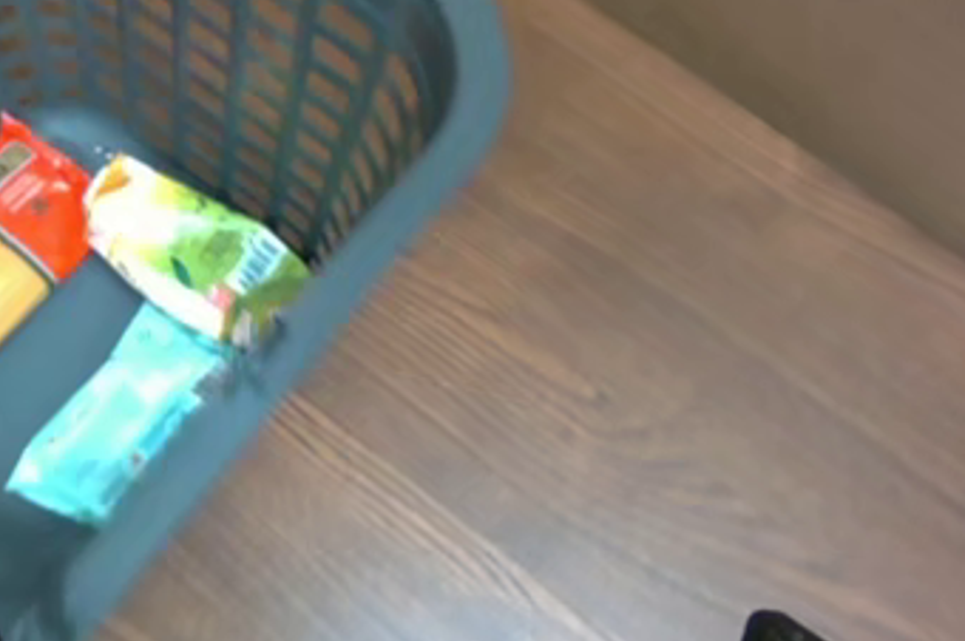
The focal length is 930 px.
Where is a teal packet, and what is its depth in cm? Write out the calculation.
Location: (112, 429)
Edge pixels: (45, 508), (190, 333)
Span in the image = sqrt((190 - 45)^2 + (508 - 333)^2) = 227 px
Physical span ≈ 12.1 cm
Distance = focal length * physical span / span in the image = 930 * 12.1 / 227 = 49.6 cm
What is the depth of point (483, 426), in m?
0.576
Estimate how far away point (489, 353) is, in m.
0.593
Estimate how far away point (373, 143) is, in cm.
40.9
